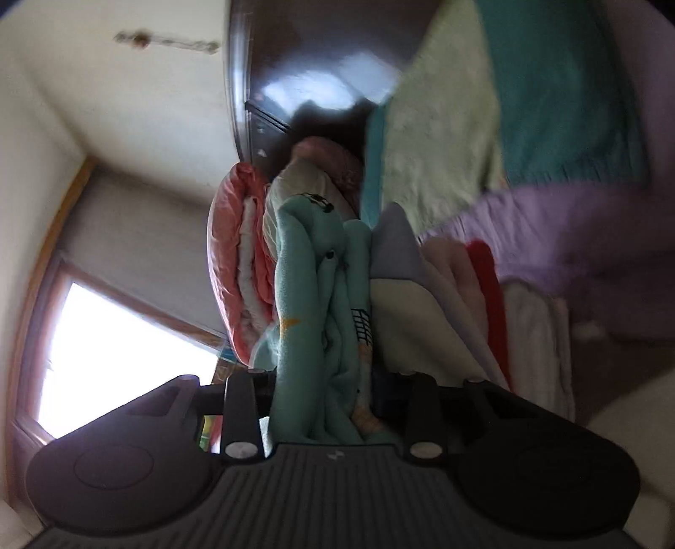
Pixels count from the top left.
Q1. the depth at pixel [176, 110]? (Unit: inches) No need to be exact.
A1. 34 inches

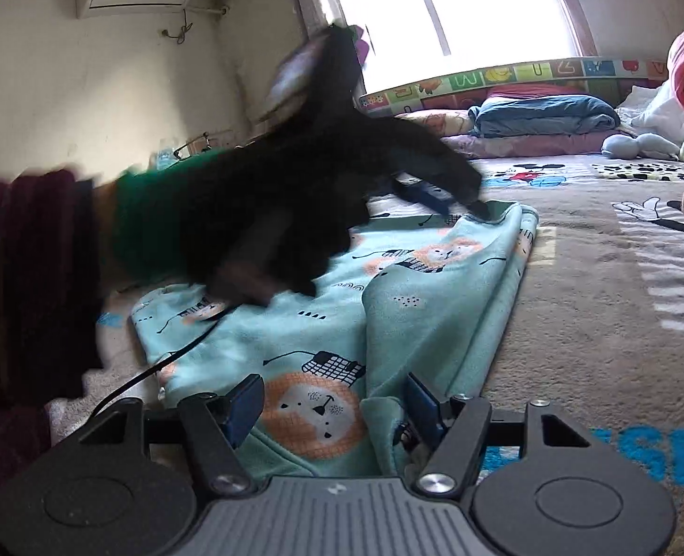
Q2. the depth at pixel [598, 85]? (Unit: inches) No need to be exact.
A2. 42 inches

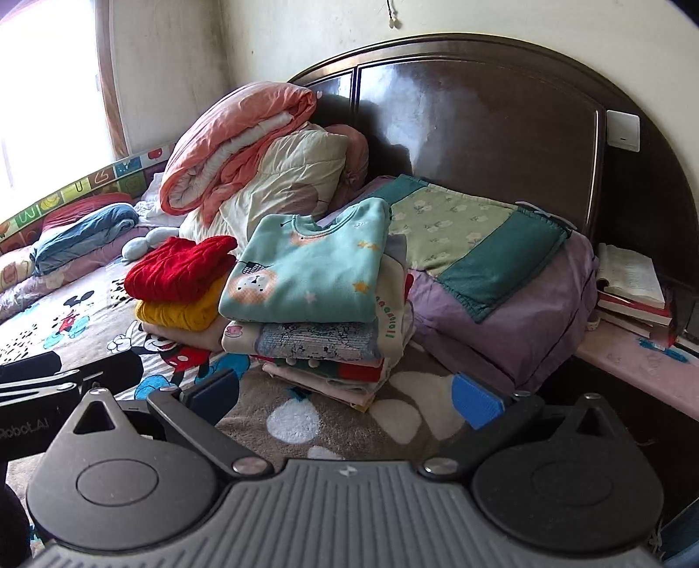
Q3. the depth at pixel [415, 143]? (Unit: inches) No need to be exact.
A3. 29 inches

